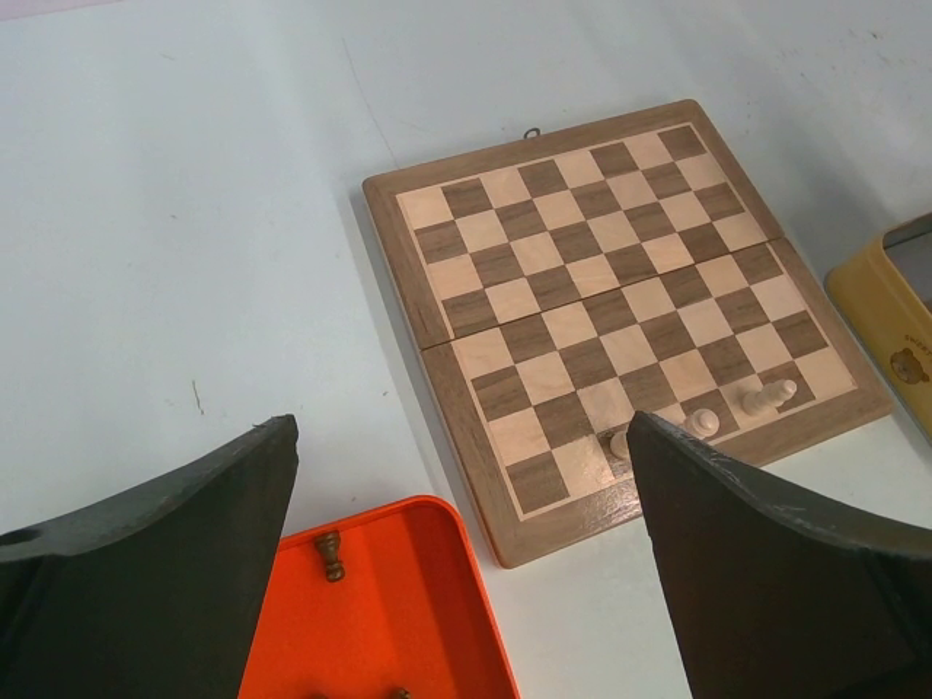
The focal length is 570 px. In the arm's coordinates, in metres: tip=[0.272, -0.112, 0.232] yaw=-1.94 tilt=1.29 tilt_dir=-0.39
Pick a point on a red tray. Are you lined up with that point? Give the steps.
Red tray: at (405, 622)
Going straight down, the gripper lands at: (448, 512)
Error right in the image ≈ -0.024 m
Error up in the image ≈ -0.055 m
Image right, in the arm's axes = (cos(yaw), sin(yaw)) = (cos(-1.94), sin(-1.94)) = (-0.361, -0.933)
Image up, in the arm's axes = (-sin(yaw), cos(yaw)) = (0.933, -0.361)
Move = error right × image right + error up × image up = -0.024 × (-0.361, -0.933) + (-0.055) × (0.933, -0.361) = (-0.043, 0.042) m
Goal = tip + move = (0.272, -0.112) + (-0.043, 0.042) = (0.229, -0.070) m
Length of the move = √((-0.043)² + 0.042²) = 0.060 m
Lined up (within 0.02 m)? 0.060 ≥ 0.02, so no
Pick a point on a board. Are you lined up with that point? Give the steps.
Board: at (597, 273)
Going straight down, the gripper lands at: (448, 512)
Error right in the image ≈ 0.104 m
Error up in the image ≈ 0.167 m
Image right, in the arm's axes = (cos(yaw), sin(yaw)) = (cos(-1.94), sin(-1.94)) = (-0.361, -0.933)
Image up, in the arm's axes = (-sin(yaw), cos(yaw)) = (0.933, -0.361)
Move = error right × image right + error up × image up = 0.104 × (-0.361, -0.933) + 0.167 × (0.933, -0.361) = (0.118, -0.157) m
Goal = tip + move = (0.272, -0.112) + (0.118, -0.157) = (0.390, -0.269) m
Length of the move = √(0.118² + (-0.157)²) = 0.196 m
Lined up (within 0.02 m)? 0.196 ≥ 0.02, so no
